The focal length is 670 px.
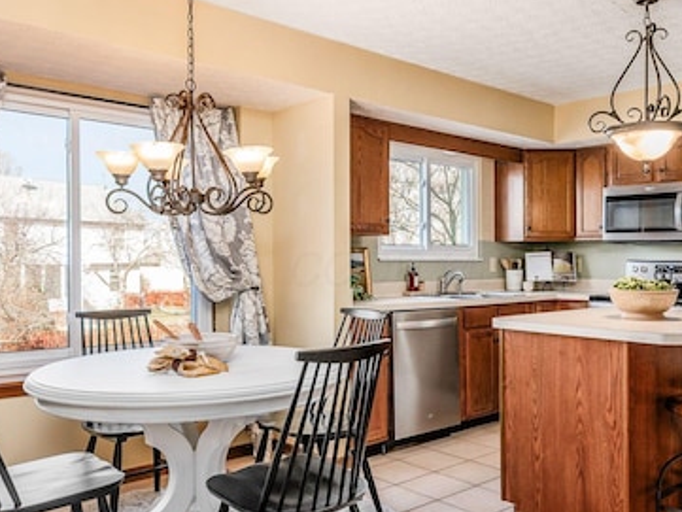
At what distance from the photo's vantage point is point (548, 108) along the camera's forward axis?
5.33 m

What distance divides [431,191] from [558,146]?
1152 millimetres

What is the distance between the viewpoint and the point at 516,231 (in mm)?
5680

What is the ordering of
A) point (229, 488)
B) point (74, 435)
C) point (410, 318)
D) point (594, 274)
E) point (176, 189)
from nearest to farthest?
1. point (229, 488)
2. point (176, 189)
3. point (74, 435)
4. point (410, 318)
5. point (594, 274)

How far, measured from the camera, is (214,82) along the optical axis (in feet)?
12.2

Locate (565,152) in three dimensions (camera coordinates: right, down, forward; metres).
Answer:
(1.94, -0.90, 5.62)

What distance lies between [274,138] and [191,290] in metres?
1.11

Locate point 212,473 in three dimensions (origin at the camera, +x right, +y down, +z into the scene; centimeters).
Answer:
(-50, 86, 270)

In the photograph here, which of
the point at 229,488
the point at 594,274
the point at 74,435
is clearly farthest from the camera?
the point at 594,274

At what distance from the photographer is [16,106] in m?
3.65

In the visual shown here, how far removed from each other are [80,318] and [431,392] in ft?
7.17

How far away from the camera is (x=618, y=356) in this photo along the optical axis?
2.51 meters

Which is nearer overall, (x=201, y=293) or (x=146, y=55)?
(x=146, y=55)

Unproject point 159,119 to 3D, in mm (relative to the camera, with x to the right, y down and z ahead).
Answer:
(-1031, -782, 4005)

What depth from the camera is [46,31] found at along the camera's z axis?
3.01 m

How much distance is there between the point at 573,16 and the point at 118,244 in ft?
9.22

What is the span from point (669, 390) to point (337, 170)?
2.20m

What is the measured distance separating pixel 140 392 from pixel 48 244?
180 centimetres

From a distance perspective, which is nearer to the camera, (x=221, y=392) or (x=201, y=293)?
(x=221, y=392)

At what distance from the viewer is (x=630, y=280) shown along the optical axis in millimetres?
2931

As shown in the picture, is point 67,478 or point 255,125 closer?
point 67,478

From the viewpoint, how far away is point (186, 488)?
266 centimetres

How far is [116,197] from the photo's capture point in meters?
3.98
